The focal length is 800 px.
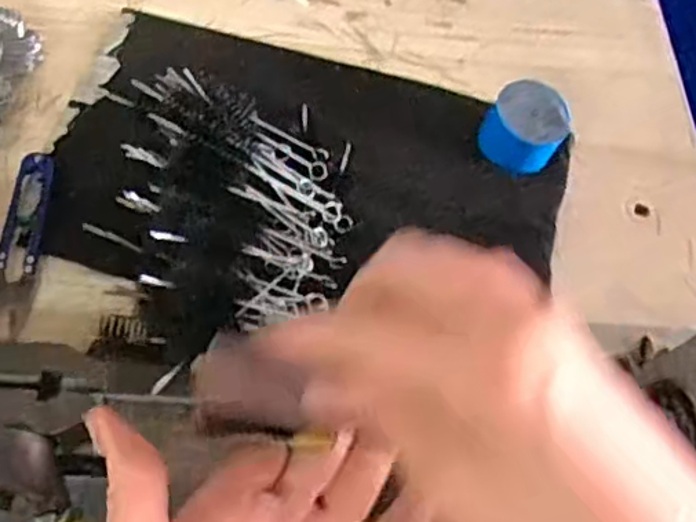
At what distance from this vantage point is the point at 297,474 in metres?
0.290

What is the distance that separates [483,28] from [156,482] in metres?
0.457

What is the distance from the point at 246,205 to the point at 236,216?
0.034 feet

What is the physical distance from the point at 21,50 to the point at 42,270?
0.526 ft

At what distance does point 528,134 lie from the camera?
520 mm

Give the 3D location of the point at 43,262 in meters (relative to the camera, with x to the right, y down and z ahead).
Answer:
(-0.179, 0.001, 0.452)

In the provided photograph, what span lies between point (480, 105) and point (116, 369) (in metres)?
0.308

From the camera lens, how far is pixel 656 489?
223 mm

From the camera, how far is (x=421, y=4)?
605mm

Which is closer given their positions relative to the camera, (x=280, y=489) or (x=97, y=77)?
(x=280, y=489)

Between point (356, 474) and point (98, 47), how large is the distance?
366mm

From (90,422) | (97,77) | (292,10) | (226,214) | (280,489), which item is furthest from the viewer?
(292,10)

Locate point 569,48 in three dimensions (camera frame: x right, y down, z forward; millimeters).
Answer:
(159, -155, 604)

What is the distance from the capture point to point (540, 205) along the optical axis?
1.758 feet

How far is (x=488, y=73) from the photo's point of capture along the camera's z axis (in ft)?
1.912

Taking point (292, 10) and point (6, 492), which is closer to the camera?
point (6, 492)

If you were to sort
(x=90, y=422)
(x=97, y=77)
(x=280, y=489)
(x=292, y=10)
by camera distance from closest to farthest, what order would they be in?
(x=90, y=422)
(x=280, y=489)
(x=97, y=77)
(x=292, y=10)

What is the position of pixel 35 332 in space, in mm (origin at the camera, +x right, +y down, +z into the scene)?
(-177, 41, 435)

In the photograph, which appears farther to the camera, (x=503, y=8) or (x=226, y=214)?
(x=503, y=8)

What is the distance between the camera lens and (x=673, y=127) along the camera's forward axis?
59.1 centimetres

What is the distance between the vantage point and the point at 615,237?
0.549 metres

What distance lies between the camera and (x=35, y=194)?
0.462 m

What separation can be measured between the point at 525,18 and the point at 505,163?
5.72 inches
